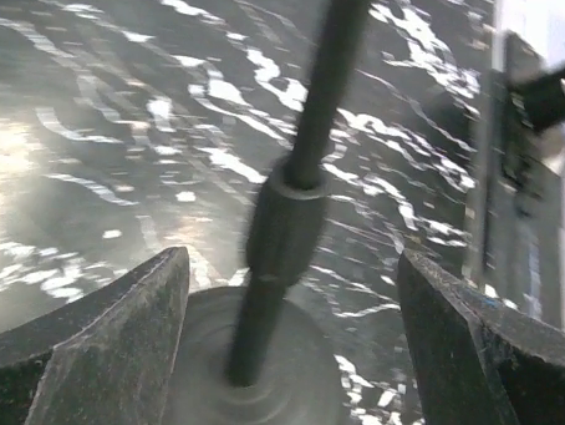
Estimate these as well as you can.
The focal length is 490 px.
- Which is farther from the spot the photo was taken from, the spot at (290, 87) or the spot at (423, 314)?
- The spot at (290, 87).
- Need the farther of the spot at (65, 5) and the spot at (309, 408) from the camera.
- The spot at (65, 5).
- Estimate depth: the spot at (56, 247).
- 24.7 cm.
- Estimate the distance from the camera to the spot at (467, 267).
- 42.3 cm.
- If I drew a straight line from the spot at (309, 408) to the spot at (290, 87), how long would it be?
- 22.2 cm.
